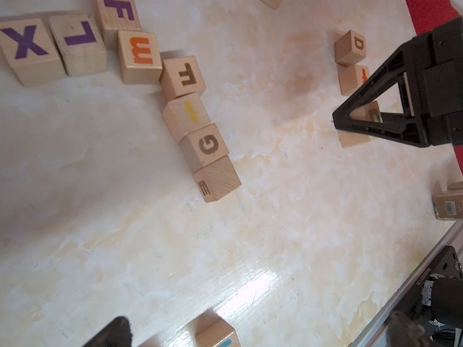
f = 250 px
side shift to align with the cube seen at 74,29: left: 13.2 cm
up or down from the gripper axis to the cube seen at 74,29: up
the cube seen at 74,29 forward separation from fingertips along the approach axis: 15.1 cm
